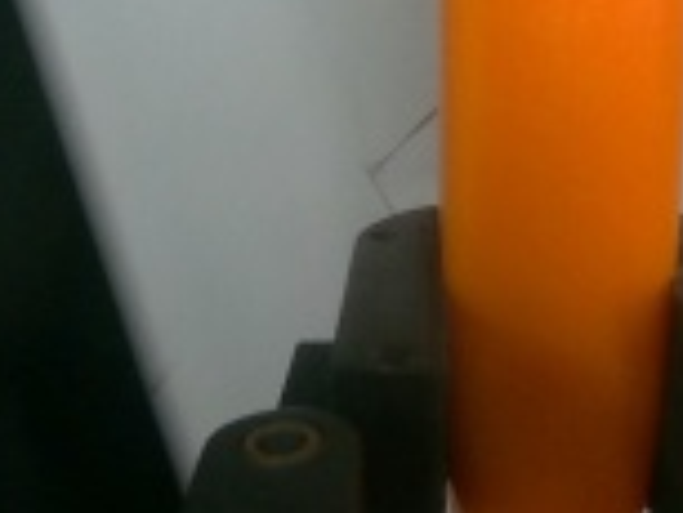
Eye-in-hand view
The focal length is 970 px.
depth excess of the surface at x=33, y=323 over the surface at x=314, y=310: 4.2 inches
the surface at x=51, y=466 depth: 11.9 inches
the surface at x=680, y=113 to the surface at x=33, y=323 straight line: 10.2 inches
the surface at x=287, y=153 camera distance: 8.2 inches
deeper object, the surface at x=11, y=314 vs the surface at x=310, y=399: The surface at x=11, y=314
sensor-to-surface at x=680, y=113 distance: 3.3 inches
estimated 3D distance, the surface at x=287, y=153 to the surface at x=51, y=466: 5.8 inches
